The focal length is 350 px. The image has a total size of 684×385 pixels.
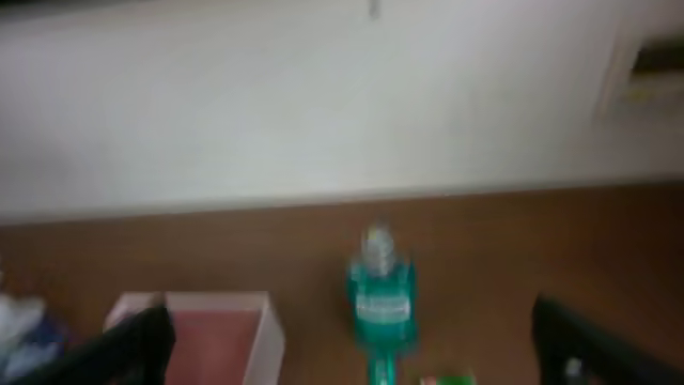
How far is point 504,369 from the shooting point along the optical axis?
15.41 inches

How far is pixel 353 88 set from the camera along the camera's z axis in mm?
564

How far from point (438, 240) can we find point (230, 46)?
0.451 metres

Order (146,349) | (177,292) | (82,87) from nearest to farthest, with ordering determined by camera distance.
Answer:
1. (146,349)
2. (177,292)
3. (82,87)

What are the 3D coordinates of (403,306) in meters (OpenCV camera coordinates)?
(0.069, 0.122, 0.368)

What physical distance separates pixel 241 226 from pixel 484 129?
1.546ft

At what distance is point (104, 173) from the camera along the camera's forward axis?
2.323 feet

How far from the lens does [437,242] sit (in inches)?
22.08

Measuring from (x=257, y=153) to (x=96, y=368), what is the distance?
0.607 metres

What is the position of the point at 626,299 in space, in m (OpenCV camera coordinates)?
(0.370, 0.139, 0.441)

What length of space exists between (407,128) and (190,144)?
40.2 cm

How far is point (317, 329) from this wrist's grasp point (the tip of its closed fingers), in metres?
0.397

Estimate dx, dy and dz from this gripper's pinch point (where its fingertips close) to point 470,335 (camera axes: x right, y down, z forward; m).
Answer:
(0.164, 0.144, 0.335)

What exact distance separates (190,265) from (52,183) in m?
0.414

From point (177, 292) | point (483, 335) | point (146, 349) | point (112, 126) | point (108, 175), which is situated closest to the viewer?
point (146, 349)

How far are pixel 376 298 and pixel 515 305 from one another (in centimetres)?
21.7

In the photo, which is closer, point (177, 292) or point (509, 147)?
point (177, 292)

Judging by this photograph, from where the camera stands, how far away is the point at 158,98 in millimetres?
600

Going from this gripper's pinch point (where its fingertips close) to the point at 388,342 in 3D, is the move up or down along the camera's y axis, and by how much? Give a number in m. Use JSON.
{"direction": "down", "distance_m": 0.144}

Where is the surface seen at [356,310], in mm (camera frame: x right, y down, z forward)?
(19, 133, 386)

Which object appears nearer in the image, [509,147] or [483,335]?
[483,335]

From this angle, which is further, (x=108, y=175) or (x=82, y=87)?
(x=108, y=175)

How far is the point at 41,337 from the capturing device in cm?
43.2

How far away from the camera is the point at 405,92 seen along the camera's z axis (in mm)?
563

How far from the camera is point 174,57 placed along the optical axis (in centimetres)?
55.3

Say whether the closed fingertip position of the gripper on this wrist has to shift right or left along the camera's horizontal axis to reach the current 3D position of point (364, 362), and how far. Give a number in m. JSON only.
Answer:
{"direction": "right", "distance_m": 0.032}

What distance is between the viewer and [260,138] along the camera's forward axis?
63.4cm
